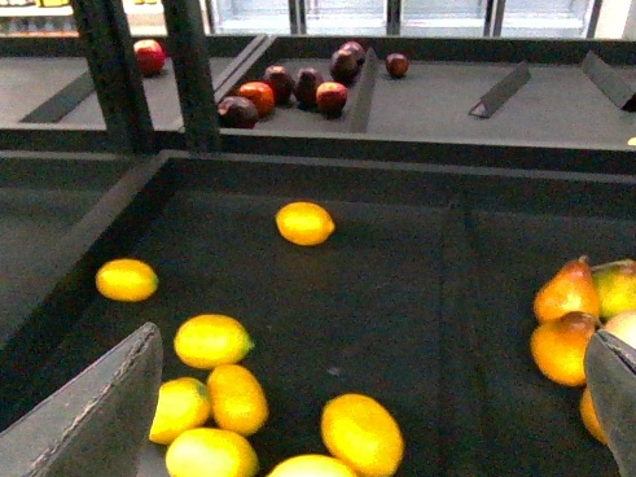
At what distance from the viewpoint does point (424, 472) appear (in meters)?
0.496

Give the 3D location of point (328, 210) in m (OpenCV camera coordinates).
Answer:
(0.018, -0.049, 0.903)

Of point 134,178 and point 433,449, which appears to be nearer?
point 433,449

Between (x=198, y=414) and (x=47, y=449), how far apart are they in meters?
0.480

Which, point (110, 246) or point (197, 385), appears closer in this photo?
point (197, 385)

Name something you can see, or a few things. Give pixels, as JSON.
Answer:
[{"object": "low divider", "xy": [454, 341]}]

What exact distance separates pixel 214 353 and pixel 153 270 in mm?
246

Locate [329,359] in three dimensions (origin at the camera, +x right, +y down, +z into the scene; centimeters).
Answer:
(1.4, 14.6, 62.7)

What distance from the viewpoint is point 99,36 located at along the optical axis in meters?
0.842

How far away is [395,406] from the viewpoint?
1.853 ft

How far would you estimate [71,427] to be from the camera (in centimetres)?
7.2

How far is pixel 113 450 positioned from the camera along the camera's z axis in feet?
0.269

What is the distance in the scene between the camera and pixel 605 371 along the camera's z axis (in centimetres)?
9.2

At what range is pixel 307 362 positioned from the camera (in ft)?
2.047

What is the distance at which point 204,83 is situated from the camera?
88.3cm

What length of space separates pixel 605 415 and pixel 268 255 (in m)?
0.724

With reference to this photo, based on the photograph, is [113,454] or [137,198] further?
[137,198]

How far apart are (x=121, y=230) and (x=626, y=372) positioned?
0.800 m
